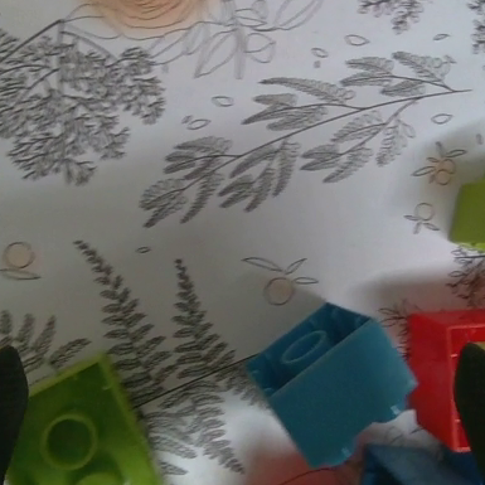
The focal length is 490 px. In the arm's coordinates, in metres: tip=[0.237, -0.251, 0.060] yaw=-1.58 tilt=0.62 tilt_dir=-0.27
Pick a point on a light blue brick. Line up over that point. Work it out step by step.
Light blue brick: pixel (333, 383)
Going straight down, the gripper lands at: (209, 333)
Gap right in the picture ≈ 0.024 m
Gap up in the picture ≈ -0.008 m
Picture right, in the arm's axes = (cos(yaw), sin(yaw)) = (cos(-1.58), sin(-1.58)) = (-0.009, -1.000)
Picture up, in the arm's axes = (-sin(yaw), cos(yaw)) = (1.000, -0.009)
Move = gap right * picture right + gap up * picture up = 0.024 * (-0.009, -1.000) + (-0.008) * (1.000, -0.009) = (-0.008, -0.024) m
New position = tip + move = (0.237, -0.251) + (-0.008, -0.024) = (0.229, -0.275) m
Distance to move = sqrt((-0.008)^2 + (-0.024)^2) = 0.025 m
Already lined up (within 0.02 m)? 0.025 >= 0.02, so no
